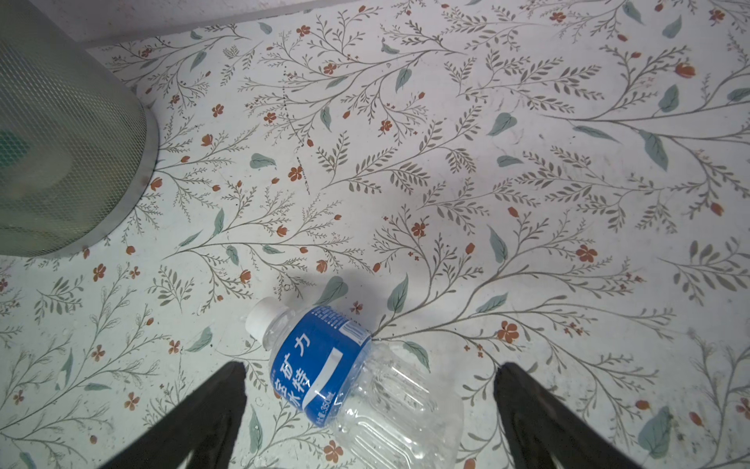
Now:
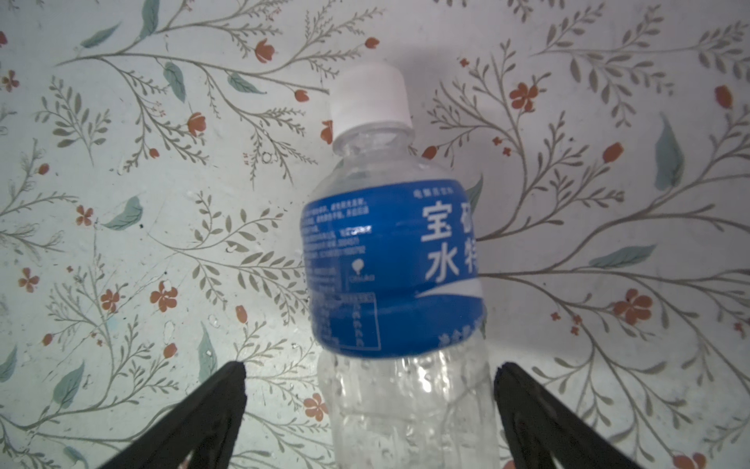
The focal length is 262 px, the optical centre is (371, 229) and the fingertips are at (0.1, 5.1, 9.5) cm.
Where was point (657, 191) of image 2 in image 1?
[498, 263]
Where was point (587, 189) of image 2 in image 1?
[463, 269]
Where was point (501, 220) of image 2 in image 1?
[422, 296]
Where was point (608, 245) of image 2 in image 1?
[483, 298]
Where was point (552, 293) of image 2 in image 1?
[461, 334]
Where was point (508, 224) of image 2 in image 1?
[427, 298]
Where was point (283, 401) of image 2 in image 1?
[309, 453]
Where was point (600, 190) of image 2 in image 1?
[469, 269]
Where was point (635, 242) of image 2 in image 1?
[496, 293]
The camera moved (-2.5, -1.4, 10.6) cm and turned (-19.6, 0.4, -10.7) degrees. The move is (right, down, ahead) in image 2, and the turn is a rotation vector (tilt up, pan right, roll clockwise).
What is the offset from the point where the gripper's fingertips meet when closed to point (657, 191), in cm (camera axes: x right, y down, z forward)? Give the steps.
Same point in image 1: (498, 263)
Lens distortion: small
Corrected for the turn = (498, 263) rotated by (19.6, -0.4, 10.7) degrees = (496, 196)
Parallax in x = 496 - 657 = -161 px
Pixels from centre = 496 - 371 = 125 px
Depth = (focal length * move right - pixels from centre * move ahead) / parallax = (262 * (-2.5) - 125 * 10.6) / (-161) = (-655 - 1325) / (-161) = -1980 / (-161) = 12.3 cm
Right of the camera = (x - centre x) * depth / focal length = (657 - 371) * 12.3 / 262 = 13.4 cm
Down from the camera = (y - centre y) * depth / focal length = (191 - 229) * 12.3 / 262 = -1.8 cm
Offset = (right, down, depth) - fingertips = (13.4, -1.8, 12.3) - (0.1, 5.1, 9.5) = (13.3, -6.9, 2.8) cm
Between the fingers? no
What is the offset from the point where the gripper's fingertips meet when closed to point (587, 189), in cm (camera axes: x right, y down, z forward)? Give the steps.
Same point in image 1: (463, 269)
Lens distortion: small
Corrected for the turn = (463, 269) rotated by (19.6, -0.4, 10.7) degrees = (460, 195)
Parallax in x = 460 - 587 = -127 px
Pixels from centre = 460 - 371 = 89 px
Depth = (focal length * move right - pixels from centre * move ahead) / parallax = (262 * (-2.5) - 89 * 10.6) / (-127) = (-655 - 943.4) / (-127) = -1598.4 / (-127) = 12.6 cm
Right of the camera = (x - centre x) * depth / focal length = (587 - 371) * 12.6 / 262 = 10.4 cm
Down from the camera = (y - centre y) * depth / focal length = (189 - 229) * 12.6 / 262 = -1.9 cm
Offset = (right, down, depth) - fingertips = (10.4, -1.9, 12.6) - (0.1, 5.1, 9.5) = (10.3, -7.0, 3.1) cm
Between the fingers? no
